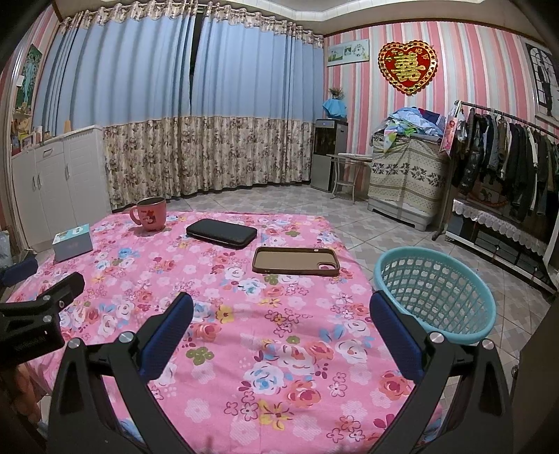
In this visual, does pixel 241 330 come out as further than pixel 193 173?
No

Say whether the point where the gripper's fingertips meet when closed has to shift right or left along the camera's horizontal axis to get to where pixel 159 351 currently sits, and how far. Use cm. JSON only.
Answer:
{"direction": "left", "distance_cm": 4.9}

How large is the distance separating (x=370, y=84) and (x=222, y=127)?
6.620 ft

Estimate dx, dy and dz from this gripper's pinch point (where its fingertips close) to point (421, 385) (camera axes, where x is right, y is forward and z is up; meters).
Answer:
(0.040, -0.090, -0.009)

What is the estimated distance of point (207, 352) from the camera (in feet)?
0.637

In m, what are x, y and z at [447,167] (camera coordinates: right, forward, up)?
(1.612, 1.561, 0.594)

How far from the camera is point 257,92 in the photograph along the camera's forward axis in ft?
7.683

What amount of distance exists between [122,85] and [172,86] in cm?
58.7

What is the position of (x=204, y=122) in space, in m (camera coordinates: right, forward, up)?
(-0.876, 2.152, 1.228)

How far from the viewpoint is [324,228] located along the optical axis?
52.5 centimetres

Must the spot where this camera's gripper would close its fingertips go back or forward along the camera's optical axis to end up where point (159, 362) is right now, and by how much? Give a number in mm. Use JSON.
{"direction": "back", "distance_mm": 66}

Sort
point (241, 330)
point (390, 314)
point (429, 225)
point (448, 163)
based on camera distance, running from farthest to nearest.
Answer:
point (429, 225) → point (448, 163) → point (241, 330) → point (390, 314)

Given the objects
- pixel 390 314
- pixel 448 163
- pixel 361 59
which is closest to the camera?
pixel 390 314

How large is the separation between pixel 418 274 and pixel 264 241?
1.125 feet

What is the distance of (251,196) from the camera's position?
2.509 metres

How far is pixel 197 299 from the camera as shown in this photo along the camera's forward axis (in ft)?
0.895

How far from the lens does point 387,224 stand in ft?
6.280

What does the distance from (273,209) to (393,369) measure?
196.8cm

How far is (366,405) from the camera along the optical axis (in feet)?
0.459

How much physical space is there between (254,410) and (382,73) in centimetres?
314.6

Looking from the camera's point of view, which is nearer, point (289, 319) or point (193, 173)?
point (289, 319)

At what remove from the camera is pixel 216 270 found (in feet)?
1.117

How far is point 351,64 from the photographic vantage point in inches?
90.07

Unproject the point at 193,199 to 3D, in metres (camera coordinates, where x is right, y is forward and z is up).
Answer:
(-1.001, 2.327, 0.340)

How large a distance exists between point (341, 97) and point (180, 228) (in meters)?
3.053

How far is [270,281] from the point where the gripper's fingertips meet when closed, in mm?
204

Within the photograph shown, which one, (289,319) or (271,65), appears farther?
(271,65)
